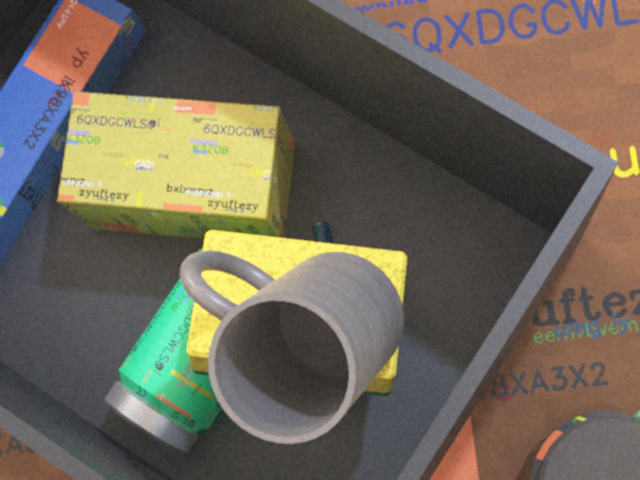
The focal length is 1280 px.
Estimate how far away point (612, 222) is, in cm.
75.9
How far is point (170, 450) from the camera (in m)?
0.755
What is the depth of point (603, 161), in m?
0.594
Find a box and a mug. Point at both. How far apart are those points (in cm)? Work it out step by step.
Box: pixel (177, 166), depth: about 71.2 cm
Mug: pixel (293, 347), depth: about 64.7 cm
Difference in the image plane: about 11.6 cm
Depth difference = 71.2 - 64.7 = 6.5 cm
Total distance = sqrt(difference in the image plane^2 + depth difference^2) = sqrt(11.6^2 + 6.5^2) = 13.3 cm
